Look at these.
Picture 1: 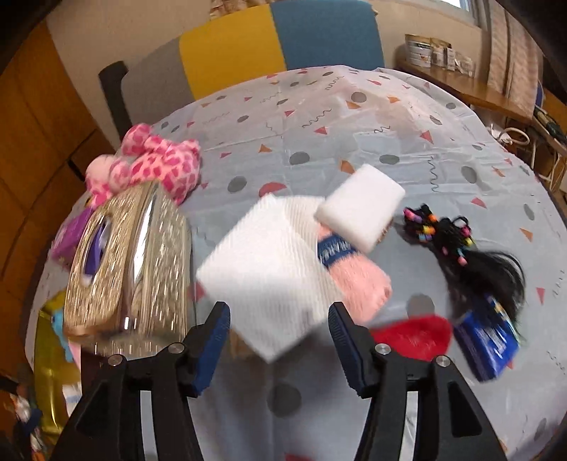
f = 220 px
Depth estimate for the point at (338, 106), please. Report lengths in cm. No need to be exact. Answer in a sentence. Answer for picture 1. It's 33 centimeters away.
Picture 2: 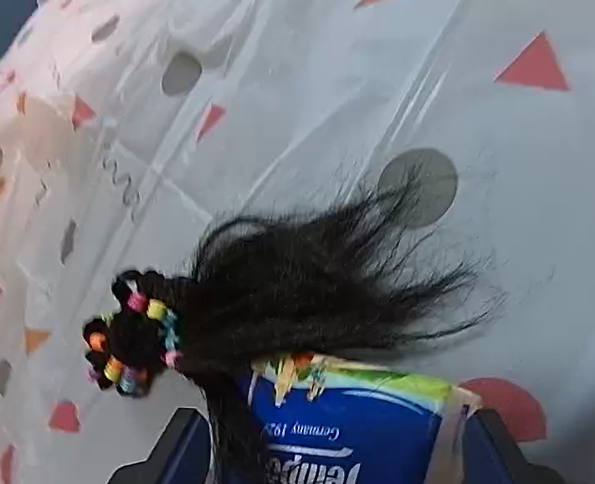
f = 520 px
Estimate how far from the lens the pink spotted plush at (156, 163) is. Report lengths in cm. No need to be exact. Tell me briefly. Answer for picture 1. Maybe 25 centimeters.
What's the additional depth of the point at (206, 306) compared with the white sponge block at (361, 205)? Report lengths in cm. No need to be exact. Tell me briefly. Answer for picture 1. Just about 3 centimeters.
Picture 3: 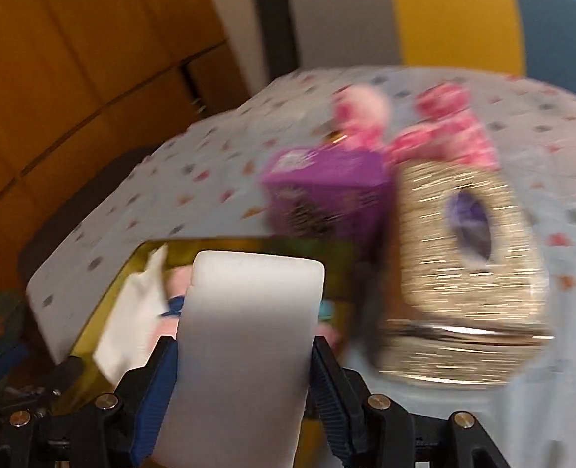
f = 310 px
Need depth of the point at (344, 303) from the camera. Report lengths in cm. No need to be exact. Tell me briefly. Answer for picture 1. Around 16 centimeters.
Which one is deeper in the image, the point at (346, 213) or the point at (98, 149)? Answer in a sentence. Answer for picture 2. The farther one is the point at (98, 149).
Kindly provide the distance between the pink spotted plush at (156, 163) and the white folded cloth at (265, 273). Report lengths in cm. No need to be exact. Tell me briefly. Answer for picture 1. ~22 centimeters
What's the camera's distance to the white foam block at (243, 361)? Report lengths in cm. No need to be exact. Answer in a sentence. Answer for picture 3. The camera is 10 centimeters from the white foam block at (243, 361).
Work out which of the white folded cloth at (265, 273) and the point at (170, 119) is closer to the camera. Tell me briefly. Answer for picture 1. Should be the white folded cloth at (265, 273).
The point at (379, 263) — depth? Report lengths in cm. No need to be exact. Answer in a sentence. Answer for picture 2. I'd estimate 17 centimeters.
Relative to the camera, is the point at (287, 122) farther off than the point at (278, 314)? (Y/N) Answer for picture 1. Y
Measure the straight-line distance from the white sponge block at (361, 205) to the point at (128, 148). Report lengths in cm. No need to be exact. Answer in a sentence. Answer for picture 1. That's roughly 31 centimeters.
